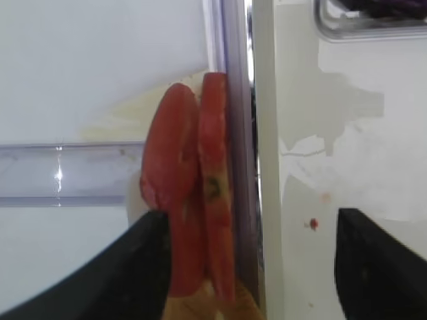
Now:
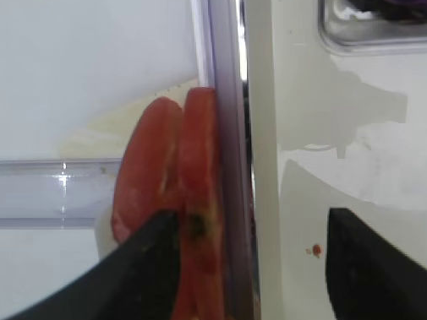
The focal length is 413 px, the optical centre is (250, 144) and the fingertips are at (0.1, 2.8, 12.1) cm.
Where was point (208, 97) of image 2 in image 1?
[222, 79]
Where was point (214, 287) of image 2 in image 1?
[227, 242]
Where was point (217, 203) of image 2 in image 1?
[228, 173]
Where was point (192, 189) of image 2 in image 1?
[209, 155]
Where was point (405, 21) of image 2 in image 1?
[387, 18]
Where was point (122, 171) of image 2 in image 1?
[148, 141]
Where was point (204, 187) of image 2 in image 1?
[219, 154]
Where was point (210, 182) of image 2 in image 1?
[224, 150]
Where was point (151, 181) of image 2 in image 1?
[172, 151]
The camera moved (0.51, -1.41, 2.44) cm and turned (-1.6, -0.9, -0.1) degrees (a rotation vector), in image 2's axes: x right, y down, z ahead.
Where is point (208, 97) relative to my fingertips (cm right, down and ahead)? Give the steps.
Same point in image 1: (222, 79)
Lens distortion: small
With the camera's turn undone = (222, 79) rotated by (1.6, 0.9, 0.1) degrees = (229, 67)
Shift in y = 67 - 97 = -30 px
Pixels from centre = 67 - 144 = -77 px
Depth = (focal length * move down - pixels from centre * move ahead) / shift = (413 * (-1.41) - (-77) * 2.44) / (-30) = (-582.33 - (-187.88)) / (-30) = -394.45 / (-30) = 13.1 cm
Right of the camera = (x - centre x) * depth / focal length = (208 - 250) * 13.1 / 413 = -1.3 cm
Down from the camera = (y - centre y) * depth / focal length = (97 - 144) * 13.1 / 413 = -1.5 cm
Offset = (right, down, depth) - fingertips = (-1.3, -1.5, 13.1) - (0.1, 2.8, 12.1) = (-1.4, -4.3, 1.0) cm
Between the fingers? no
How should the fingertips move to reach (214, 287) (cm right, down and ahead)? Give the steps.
Same point in image 1: (227, 242)
Lens distortion: small
With the camera's turn undone = (227, 242) rotated by (1.6, 0.9, 0.1) degrees = (233, 230)
Shift in y = 230 - 287 = -57 px
Pixels from centre = 230 - 144 = 86 px
Depth = (focal length * move down - pixels from centre * move ahead) / shift = (413 * (-1.41) - 86 * 2.44) / (-57) = (-582.33 - 209.84) / (-57) = -792.17 / (-57) = 13.9 cm
Right of the camera = (x - centre x) * depth / focal length = (214 - 250) * 13.9 / 413 = -1.2 cm
Down from the camera = (y - centre y) * depth / focal length = (287 - 144) * 13.9 / 413 = 4.8 cm
Offset = (right, down, depth) - fingertips = (-1.2, 4.8, 13.9) - (0.1, 2.8, 12.1) = (-1.3, 2.0, 1.8) cm
Between the fingers? no
